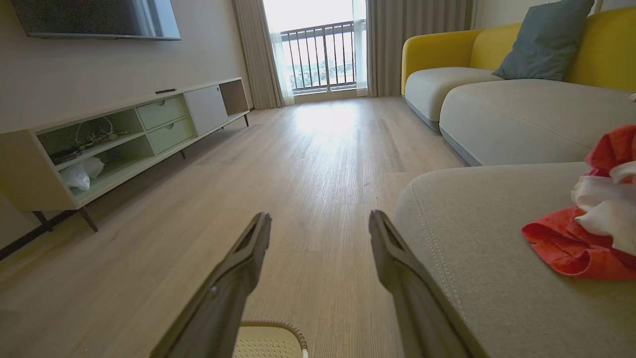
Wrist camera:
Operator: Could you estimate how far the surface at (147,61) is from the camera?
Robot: 1.83 meters
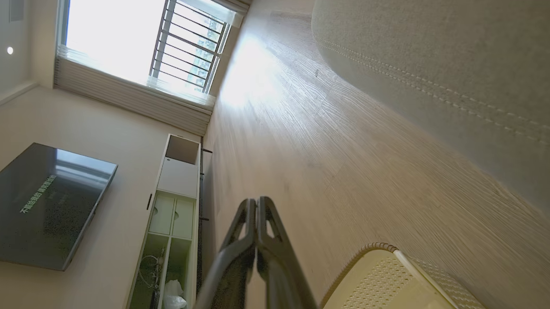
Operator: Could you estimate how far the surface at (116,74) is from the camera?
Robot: 3.15 meters
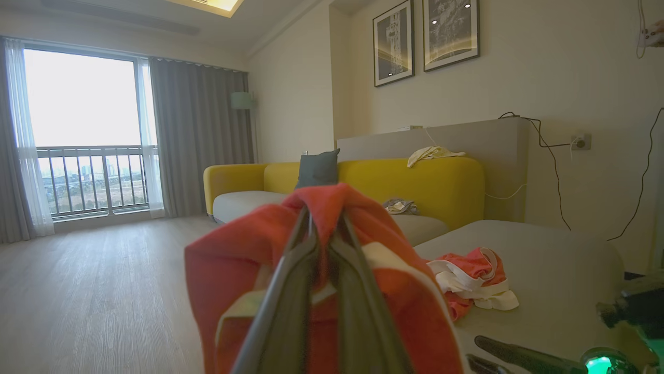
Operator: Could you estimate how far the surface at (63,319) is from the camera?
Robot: 1.08 meters
